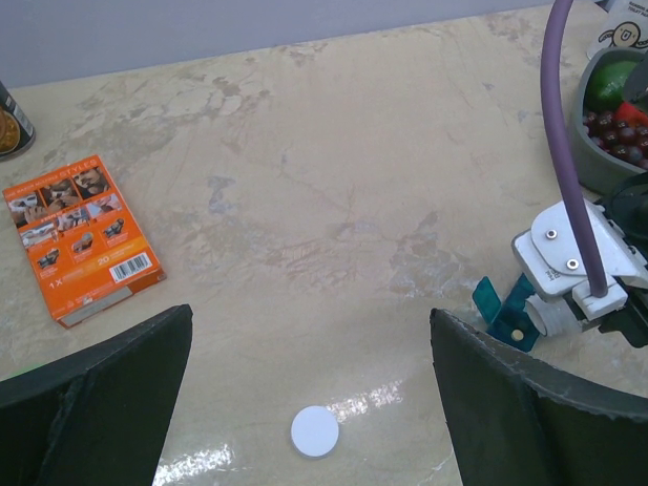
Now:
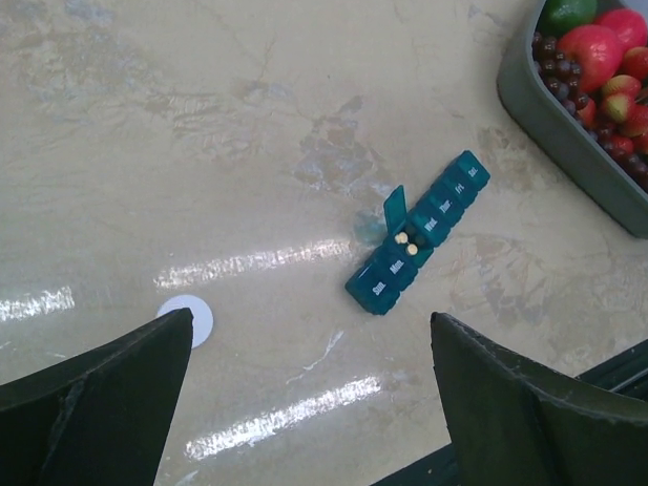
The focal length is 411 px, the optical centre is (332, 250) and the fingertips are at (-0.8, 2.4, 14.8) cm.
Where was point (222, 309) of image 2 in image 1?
[344, 416]
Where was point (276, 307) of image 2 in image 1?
[393, 408]
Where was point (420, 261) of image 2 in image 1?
[529, 345]
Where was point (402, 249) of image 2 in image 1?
[504, 335]
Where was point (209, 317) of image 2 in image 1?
[334, 425]
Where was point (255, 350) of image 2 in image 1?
[381, 453]
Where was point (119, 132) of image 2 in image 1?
[249, 285]
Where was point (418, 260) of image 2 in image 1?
[526, 344]
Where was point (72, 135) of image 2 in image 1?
[218, 294]
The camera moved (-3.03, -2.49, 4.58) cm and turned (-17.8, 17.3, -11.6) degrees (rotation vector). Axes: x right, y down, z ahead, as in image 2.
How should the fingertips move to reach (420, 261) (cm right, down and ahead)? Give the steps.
In image 1: (529, 345)
Lens distortion: small
Corrected for the turn = (529, 345) rotated by (17.8, -17.3, 11.6) degrees = (381, 235)
Parallax in x = 381 - 420 = -39 px
Pixels from centre = 381 - 332 = 49 px
Depth = (focal length * move right - pixels from centre * move ahead) / parallax = (411 * (-3.03) - 49 * 4.58) / (-39) = (-1245.33 - 224.42) / (-39) = -1469.75 / (-39) = 37.7 cm
Right of the camera = (x - centre x) * depth / focal length = (420 - 332) * 37.7 / 411 = 8.1 cm
Down from the camera = (y - centre y) * depth / focal length = (261 - 250) * 37.7 / 411 = 1.0 cm
From the fingertips = (right, down, depth) - fingertips = (8.1, 1.0, 37.7) - (-0.8, 2.4, 14.8) = (8.9, -1.4, 22.9) cm
Between the fingers? no
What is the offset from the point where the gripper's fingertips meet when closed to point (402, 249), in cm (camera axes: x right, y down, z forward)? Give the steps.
In image 1: (504, 335)
Lens distortion: small
Corrected for the turn = (504, 335) rotated by (17.8, -17.3, 11.6) degrees = (363, 222)
Parallax in x = 363 - 402 = -39 px
Pixels from centre = 363 - 332 = 31 px
Depth = (focal length * move right - pixels from centre * move ahead) / parallax = (411 * (-3.03) - 31 * 4.58) / (-39) = (-1245.33 - 141.98) / (-39) = -1387.31 / (-39) = 35.6 cm
Right of the camera = (x - centre x) * depth / focal length = (402 - 332) * 35.6 / 411 = 6.1 cm
Down from the camera = (y - centre y) * depth / focal length = (249 - 250) * 35.6 / 411 = -0.1 cm
From the fingertips = (right, down, depth) - fingertips = (6.1, -0.1, 35.6) - (-0.8, 2.4, 14.8) = (6.9, -2.5, 20.8) cm
Between the fingers? no
